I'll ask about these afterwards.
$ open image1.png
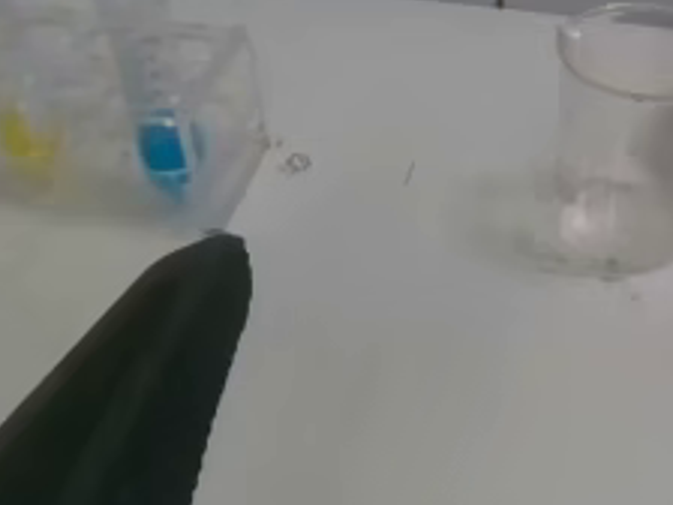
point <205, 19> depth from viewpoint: 67.7 cm.
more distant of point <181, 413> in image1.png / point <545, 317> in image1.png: Point <545, 317> in image1.png.
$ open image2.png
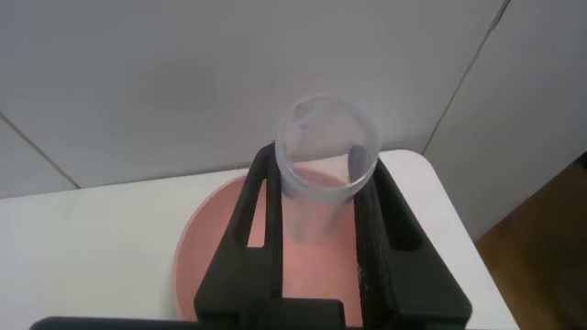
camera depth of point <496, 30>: 24.9 cm.
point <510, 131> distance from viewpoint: 39.4 cm.
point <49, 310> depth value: 24.4 cm.
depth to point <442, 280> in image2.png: 7.0 cm.
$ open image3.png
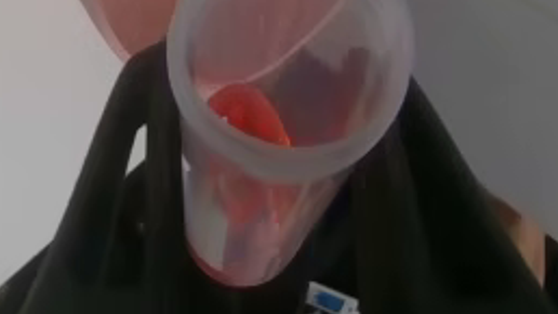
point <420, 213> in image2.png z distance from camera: 30.1 cm.
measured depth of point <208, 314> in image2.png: 6.6 cm.
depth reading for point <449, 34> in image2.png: 24.4 cm.
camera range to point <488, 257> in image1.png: 48.5 cm.
